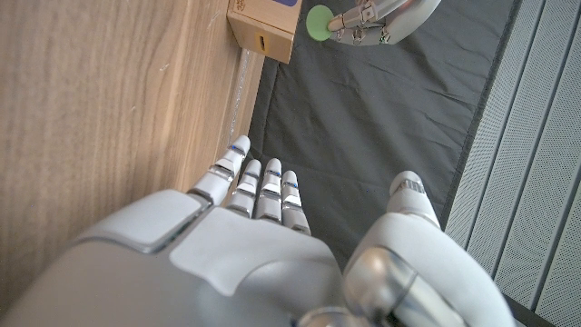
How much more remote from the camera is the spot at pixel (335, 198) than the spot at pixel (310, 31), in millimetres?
438 millimeters
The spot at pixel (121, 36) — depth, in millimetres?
115 millimeters
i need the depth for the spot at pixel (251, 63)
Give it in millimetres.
460 millimeters
